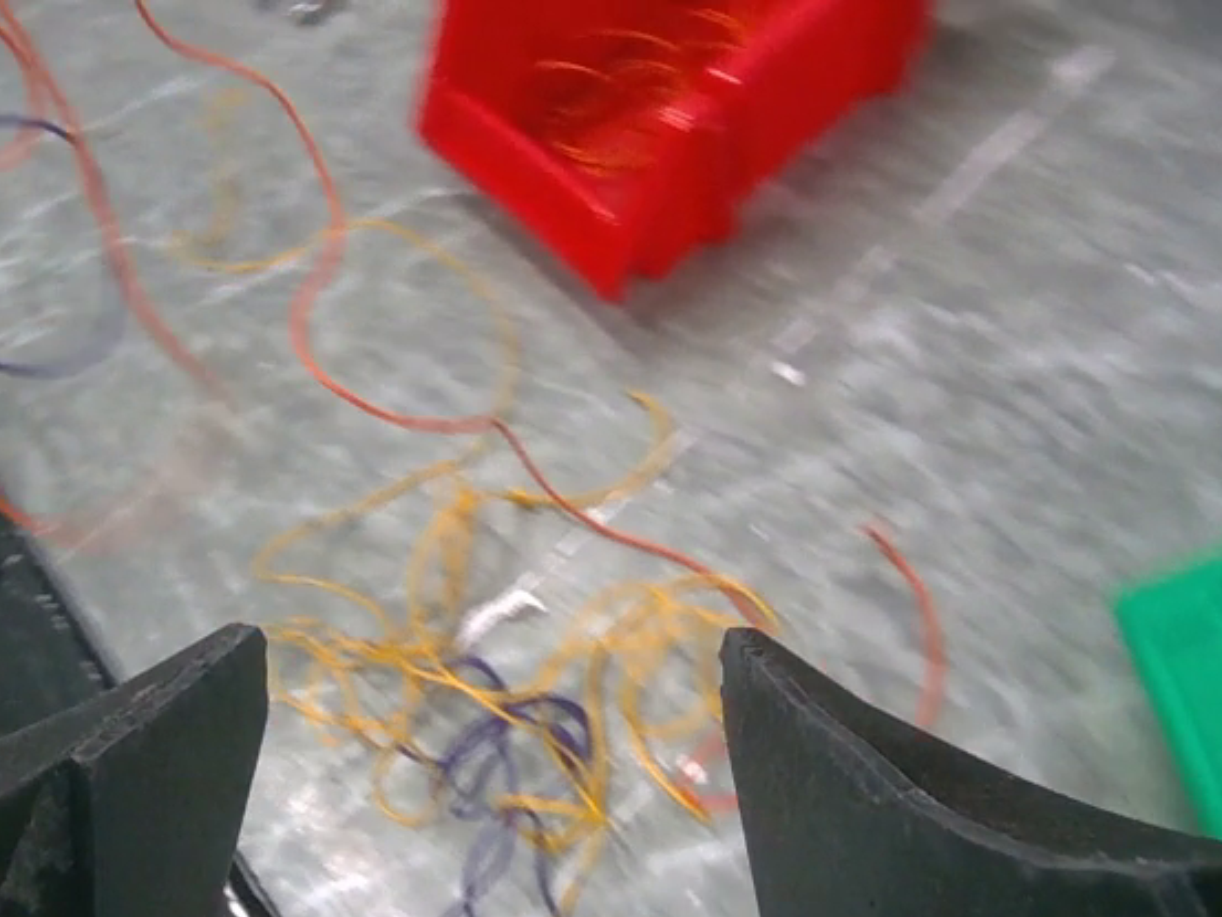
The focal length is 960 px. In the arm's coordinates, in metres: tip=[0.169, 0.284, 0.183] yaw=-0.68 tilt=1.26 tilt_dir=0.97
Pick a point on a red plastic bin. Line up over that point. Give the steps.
Red plastic bin: at (615, 109)
Where the gripper would land: (642, 783)
Gap right in the image ≈ 0.003 m
Gap up in the image ≈ 0.268 m
Image right, in the arm's axes = (cos(yaw), sin(yaw)) = (cos(-0.68), sin(-0.68)) = (0.778, -0.629)
Image up, in the arm's axes = (-sin(yaw), cos(yaw)) = (0.629, 0.778)
Move = gap right * image right + gap up * image up = 0.003 * (0.778, -0.629) + 0.268 * (0.629, 0.778) = (0.171, 0.207) m
Target = tip + move = (0.169, 0.284) + (0.171, 0.207) = (0.340, 0.491) m
Length of the move = sqrt(0.171^2 + 0.207^2) = 0.268 m
Lined up before the move (within 0.02 m)? 0.268 >= 0.02, so no
